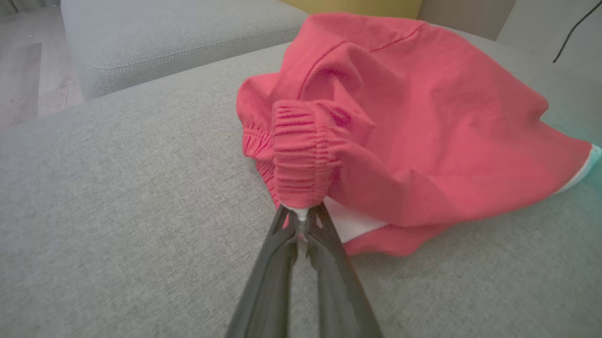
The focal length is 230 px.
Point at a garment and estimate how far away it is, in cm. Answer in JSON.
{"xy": [393, 127], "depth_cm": 16.4}
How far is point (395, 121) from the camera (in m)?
0.166
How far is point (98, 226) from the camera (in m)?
0.122
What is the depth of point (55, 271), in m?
0.106
